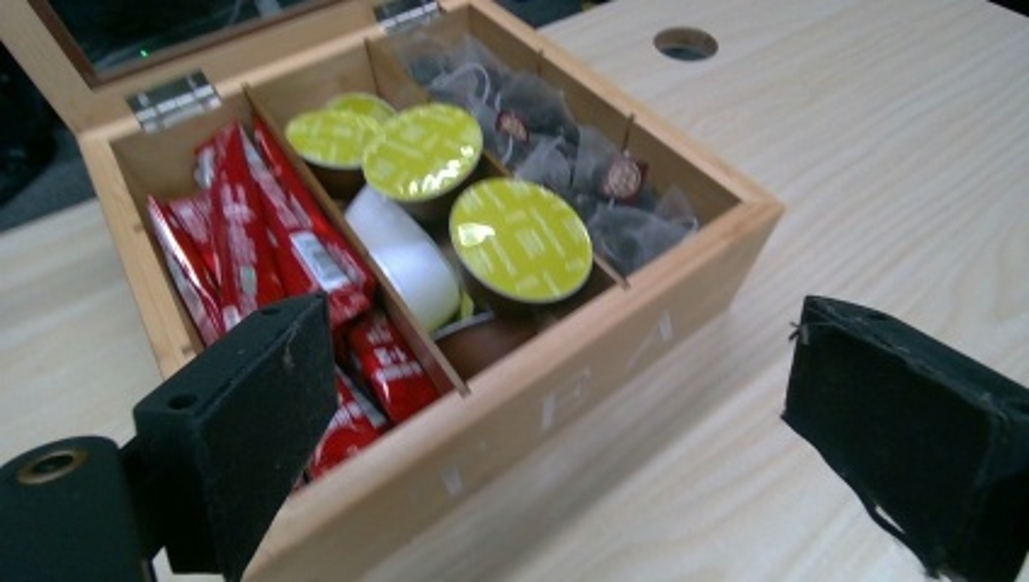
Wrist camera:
**Confirm or deny: the round yellow-green foil-topped capsule at (520, 236) is wider than 0.03 metres.**
Yes

**From where this photo was taken, how far away is the round yellow-green foil-topped capsule at (520, 236)? Report lengths in metres. Leave out the unit.**
0.189

